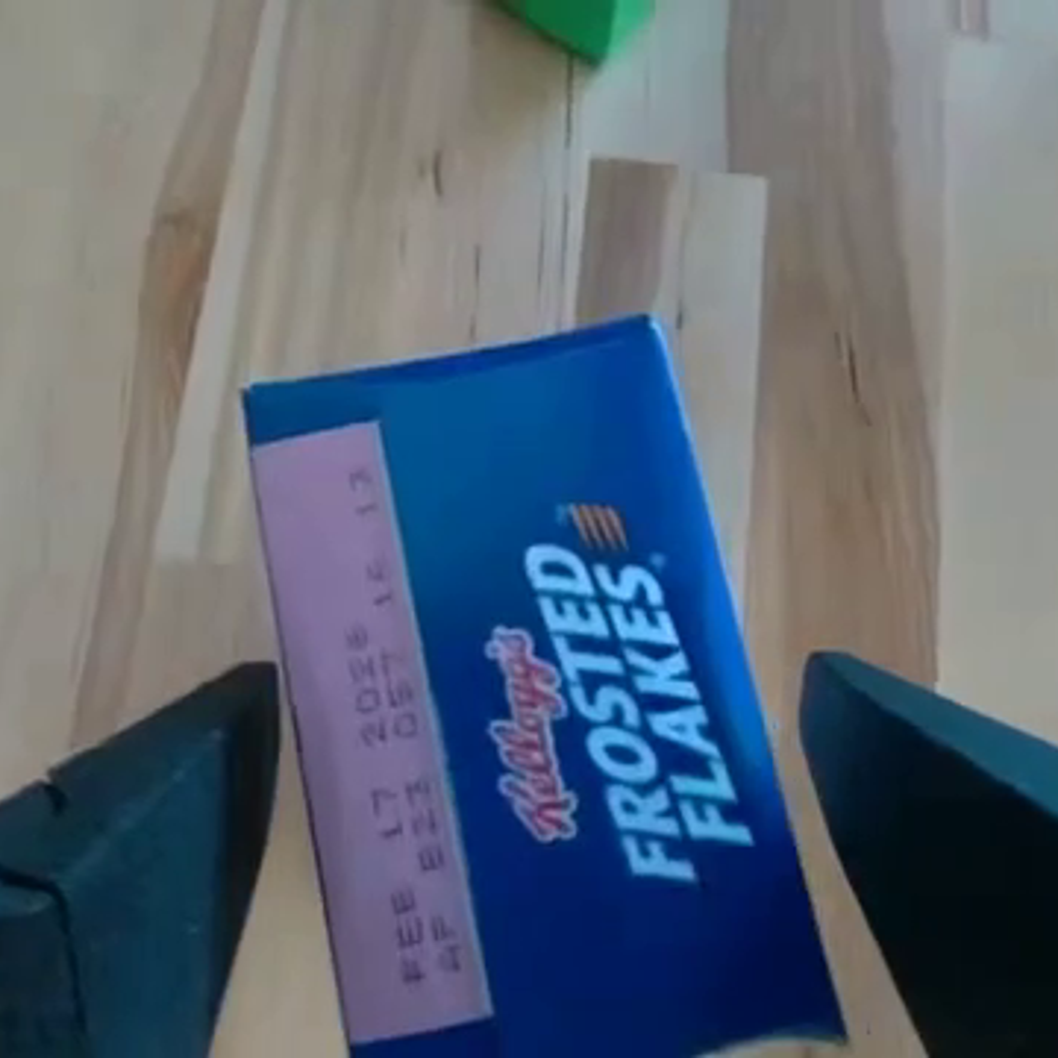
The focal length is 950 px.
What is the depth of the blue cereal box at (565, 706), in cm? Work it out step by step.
True span ≈ 4.2 cm
Opposite edges: (300, 753), (748, 675)
Span in the image = √((748 - 300)² + (753 - 675)²) = 455 px
Distance from the camera = focal length · true span / span in the image = 950 · 4.2 / 455 = 8.8 cm
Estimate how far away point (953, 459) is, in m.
0.22
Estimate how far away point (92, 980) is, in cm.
6.2
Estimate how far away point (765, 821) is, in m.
0.09
